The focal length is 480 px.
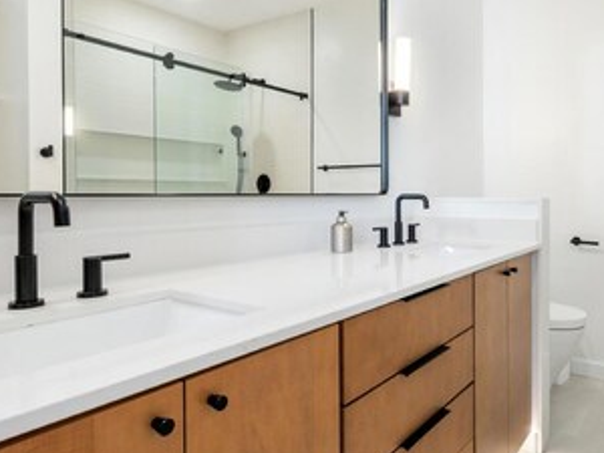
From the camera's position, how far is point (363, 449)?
950 mm

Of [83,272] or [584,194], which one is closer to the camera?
[83,272]

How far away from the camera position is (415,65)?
7.40ft

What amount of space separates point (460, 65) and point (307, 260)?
68.3 inches

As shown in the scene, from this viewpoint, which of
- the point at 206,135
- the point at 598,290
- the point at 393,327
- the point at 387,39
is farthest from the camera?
the point at 598,290

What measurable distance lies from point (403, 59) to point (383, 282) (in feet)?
4.32

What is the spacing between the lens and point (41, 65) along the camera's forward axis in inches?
44.0

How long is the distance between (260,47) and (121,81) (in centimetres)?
46

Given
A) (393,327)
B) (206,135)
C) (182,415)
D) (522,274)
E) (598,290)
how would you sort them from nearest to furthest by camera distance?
(182,415) → (393,327) → (206,135) → (522,274) → (598,290)

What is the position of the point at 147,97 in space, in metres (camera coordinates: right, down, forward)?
(-0.36, -0.33, 1.30)

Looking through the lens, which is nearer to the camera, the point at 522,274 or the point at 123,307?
the point at 123,307

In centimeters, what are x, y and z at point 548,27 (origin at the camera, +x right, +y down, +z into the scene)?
(145, -117, 251)

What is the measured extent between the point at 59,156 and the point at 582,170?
245 centimetres

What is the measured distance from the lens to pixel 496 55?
108 inches

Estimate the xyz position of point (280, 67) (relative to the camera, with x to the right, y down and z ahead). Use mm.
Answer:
(-44, -523, 1601)

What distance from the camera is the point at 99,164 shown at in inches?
47.7

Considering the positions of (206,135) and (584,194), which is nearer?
(206,135)

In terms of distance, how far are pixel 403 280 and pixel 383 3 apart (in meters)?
1.39

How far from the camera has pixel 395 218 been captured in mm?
2024

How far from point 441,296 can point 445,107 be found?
1607 mm

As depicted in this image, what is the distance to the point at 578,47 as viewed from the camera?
2.41 meters

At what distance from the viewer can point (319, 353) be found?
84 centimetres

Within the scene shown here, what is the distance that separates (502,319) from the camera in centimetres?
152
